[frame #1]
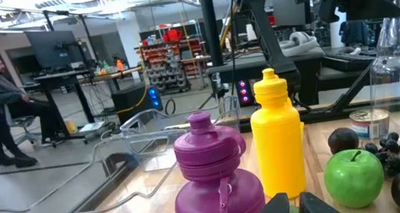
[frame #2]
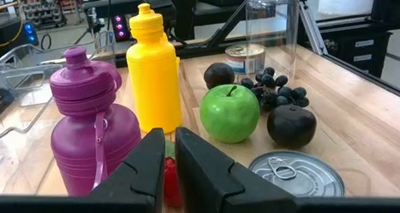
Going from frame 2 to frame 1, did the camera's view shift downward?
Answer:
No
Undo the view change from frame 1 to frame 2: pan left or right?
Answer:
Left
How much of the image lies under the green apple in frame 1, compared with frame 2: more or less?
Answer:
Less
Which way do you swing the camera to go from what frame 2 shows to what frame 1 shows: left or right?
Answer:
Left
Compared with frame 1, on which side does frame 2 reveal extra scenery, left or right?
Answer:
Right
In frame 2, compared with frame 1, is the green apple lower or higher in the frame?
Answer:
Higher
